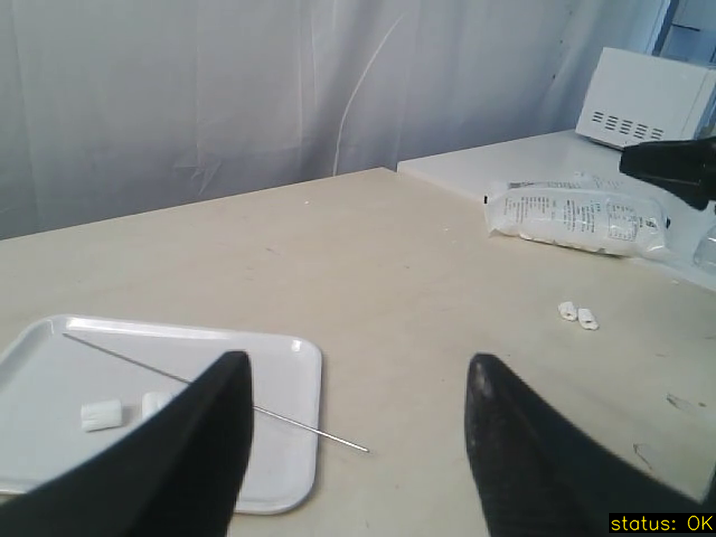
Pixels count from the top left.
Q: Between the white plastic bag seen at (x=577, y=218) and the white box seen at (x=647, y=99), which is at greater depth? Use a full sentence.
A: Checking the white plastic bag seen at (x=577, y=218) against the white box seen at (x=647, y=99), the farther from the camera turns out to be the white box.
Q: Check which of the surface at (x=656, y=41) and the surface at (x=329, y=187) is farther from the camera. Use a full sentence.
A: When the surface at (x=656, y=41) and the surface at (x=329, y=187) are compared by camera distance, the farther is the surface at (x=656, y=41).
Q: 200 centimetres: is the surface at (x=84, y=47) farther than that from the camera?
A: no
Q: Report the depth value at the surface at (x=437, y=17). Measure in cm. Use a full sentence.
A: The distance from the camera to the surface at (x=437, y=17) comes out to 123.5 centimetres.
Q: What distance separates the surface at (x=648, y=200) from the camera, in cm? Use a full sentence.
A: The camera sees the surface at (x=648, y=200) at a depth of 88.8 centimetres.
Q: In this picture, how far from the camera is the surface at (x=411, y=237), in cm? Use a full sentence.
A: The surface at (x=411, y=237) appears at a camera distance of 81.8 centimetres.
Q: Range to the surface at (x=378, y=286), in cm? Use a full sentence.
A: From the viewpoint of this photo, the surface at (x=378, y=286) is 66.6 centimetres away.
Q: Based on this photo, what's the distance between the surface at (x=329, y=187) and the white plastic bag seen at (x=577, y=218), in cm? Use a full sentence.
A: The surface at (x=329, y=187) and the white plastic bag seen at (x=577, y=218) are 41.0 centimetres apart.
